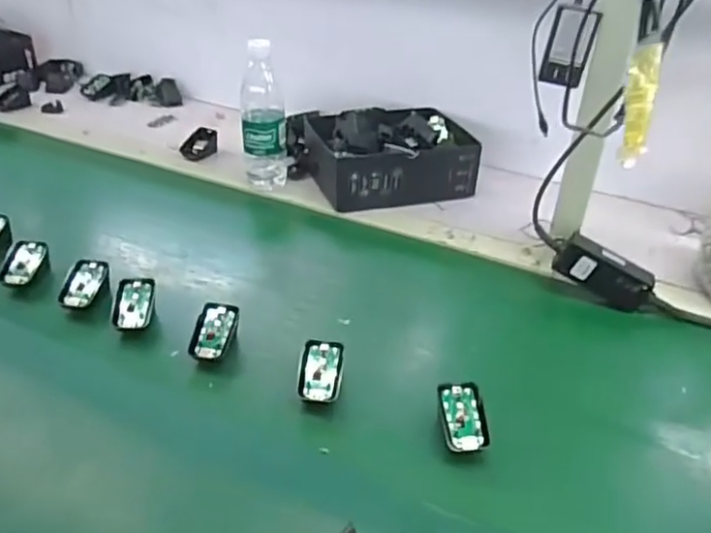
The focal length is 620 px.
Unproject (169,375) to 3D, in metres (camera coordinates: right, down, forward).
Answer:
(-0.202, 0.118, 0.671)

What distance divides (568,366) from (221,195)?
70.0 cm

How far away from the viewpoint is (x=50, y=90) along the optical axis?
4.439 ft

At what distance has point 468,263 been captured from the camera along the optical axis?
0.900m

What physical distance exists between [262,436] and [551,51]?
0.521 meters

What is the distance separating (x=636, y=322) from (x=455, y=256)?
0.261 metres

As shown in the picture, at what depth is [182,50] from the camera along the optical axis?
1.436 m

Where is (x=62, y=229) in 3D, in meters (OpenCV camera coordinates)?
(-0.572, -0.073, 1.206)

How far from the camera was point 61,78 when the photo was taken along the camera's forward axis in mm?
1378

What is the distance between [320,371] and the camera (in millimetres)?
640

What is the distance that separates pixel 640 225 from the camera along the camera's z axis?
3.120 feet

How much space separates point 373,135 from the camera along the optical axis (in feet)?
3.318

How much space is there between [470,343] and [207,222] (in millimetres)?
553

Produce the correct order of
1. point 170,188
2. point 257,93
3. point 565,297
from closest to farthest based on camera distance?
point 565,297 → point 257,93 → point 170,188

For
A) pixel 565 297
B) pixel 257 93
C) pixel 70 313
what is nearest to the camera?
pixel 70 313

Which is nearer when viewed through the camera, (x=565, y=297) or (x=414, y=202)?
(x=565, y=297)

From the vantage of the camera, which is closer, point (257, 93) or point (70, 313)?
point (70, 313)

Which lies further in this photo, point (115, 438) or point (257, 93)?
point (257, 93)

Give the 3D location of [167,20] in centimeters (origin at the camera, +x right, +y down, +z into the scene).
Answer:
(-42.8, -55.8, 140.4)

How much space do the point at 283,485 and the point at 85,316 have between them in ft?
1.136

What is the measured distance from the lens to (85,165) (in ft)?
4.045

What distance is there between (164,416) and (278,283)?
0.249 metres

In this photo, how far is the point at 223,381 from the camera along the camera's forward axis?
667 mm
